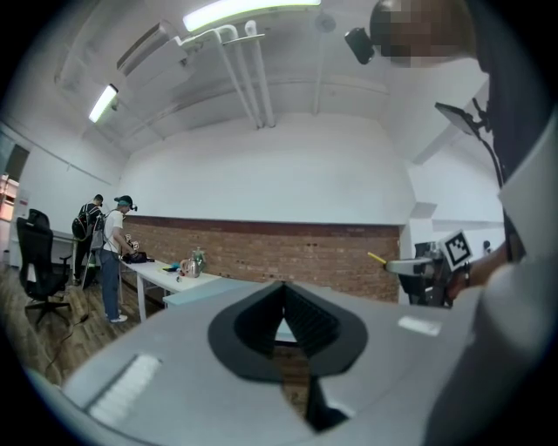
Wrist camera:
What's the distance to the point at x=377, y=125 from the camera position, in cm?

140.9 cm

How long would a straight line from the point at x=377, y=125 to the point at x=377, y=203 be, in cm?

129.2 cm

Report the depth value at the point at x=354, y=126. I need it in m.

1.438 m

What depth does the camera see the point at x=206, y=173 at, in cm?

154.1 cm

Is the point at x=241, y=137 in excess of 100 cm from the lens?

yes

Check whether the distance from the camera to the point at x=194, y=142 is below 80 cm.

no

